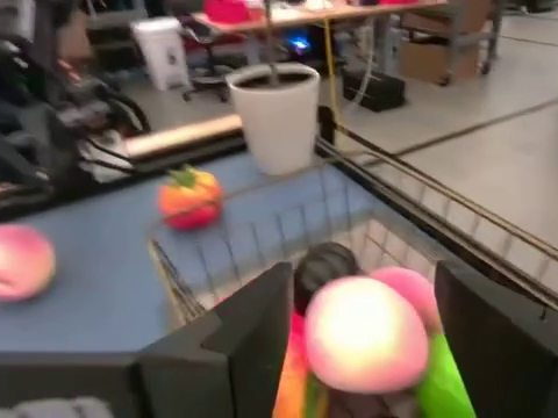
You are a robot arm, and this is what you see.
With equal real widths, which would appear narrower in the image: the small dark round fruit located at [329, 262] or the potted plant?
The potted plant.

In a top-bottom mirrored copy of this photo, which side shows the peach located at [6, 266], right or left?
Left.

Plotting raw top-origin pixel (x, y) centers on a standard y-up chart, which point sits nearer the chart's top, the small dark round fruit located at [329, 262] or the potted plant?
The small dark round fruit.

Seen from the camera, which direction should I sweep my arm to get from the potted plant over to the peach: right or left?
Left.

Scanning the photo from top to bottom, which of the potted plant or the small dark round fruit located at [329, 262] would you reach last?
The small dark round fruit.

